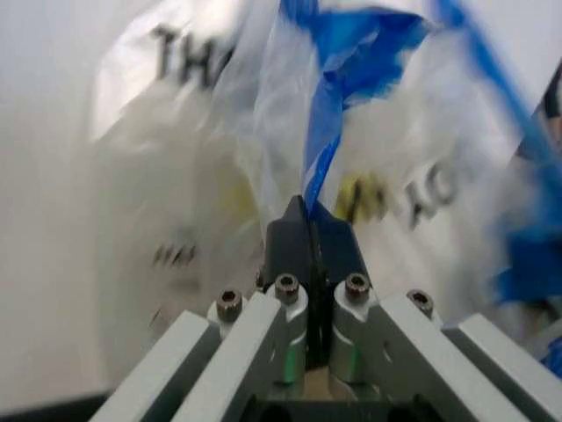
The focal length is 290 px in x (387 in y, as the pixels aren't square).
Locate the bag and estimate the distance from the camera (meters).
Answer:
(175,177), 0.280 meters

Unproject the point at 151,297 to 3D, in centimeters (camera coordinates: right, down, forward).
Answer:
(-14.2, 6.9, 31.5)

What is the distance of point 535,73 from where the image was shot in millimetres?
478

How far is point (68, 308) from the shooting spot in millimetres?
362

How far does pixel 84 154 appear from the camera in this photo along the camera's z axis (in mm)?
296

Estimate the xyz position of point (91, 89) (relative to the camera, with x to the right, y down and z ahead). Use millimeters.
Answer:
(-183, -91, 275)

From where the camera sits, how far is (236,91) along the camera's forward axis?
26.8 cm

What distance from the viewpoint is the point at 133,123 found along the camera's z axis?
0.262 metres

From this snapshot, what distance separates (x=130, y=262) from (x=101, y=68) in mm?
147

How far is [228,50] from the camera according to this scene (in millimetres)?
260

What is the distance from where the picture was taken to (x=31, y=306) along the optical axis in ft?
1.131

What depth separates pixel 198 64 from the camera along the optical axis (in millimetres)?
258

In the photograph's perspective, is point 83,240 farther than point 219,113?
Yes

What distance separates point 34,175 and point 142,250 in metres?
0.122

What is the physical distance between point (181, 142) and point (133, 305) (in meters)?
0.155

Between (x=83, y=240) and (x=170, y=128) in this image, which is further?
(x=83, y=240)

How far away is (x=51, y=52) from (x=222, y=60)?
0.153 metres

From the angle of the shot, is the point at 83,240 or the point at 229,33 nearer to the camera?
the point at 229,33
